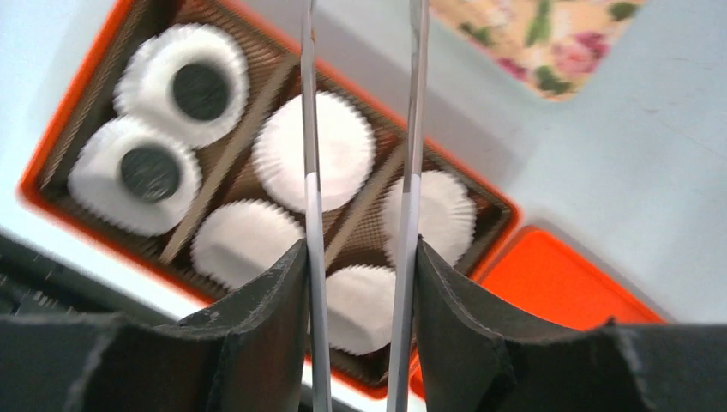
Q: If this image loads line by line from the bottom up, which of the black cookie @ 201,87 or the white paper liner @ 97,189 appears on screen first? Answer in JSON.
A: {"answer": "the white paper liner"}
Q: Is the white paper liner @ 97,189 in the direction the gripper goes when it moves right in the camera image? Answer in JSON.
A: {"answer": "no"}
